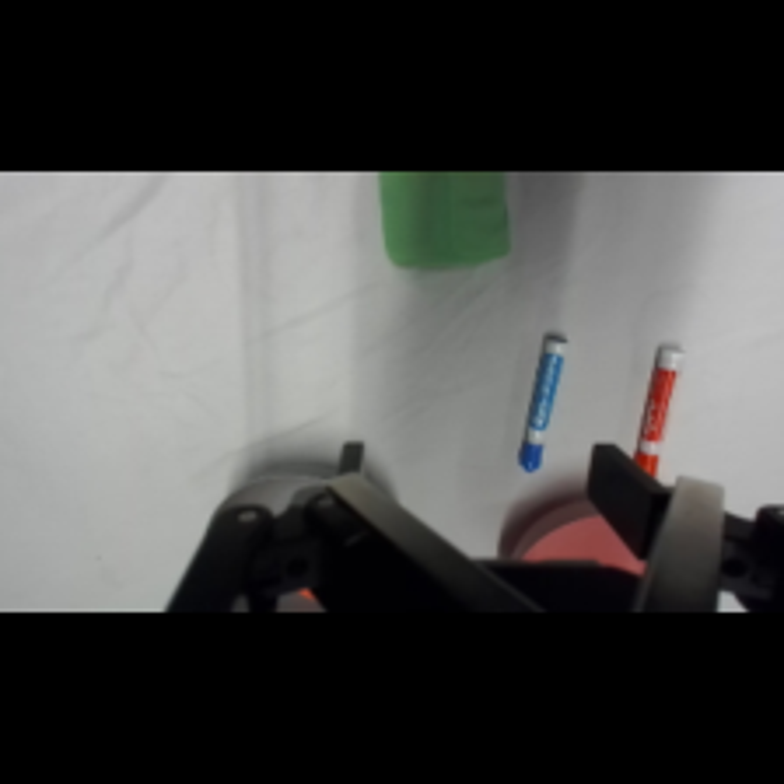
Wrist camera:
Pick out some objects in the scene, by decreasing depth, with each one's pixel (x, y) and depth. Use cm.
- blue marker: [551, 362], 36.9 cm
- red marker: [670, 362], 36.5 cm
- green cloth: [432, 218], 32.8 cm

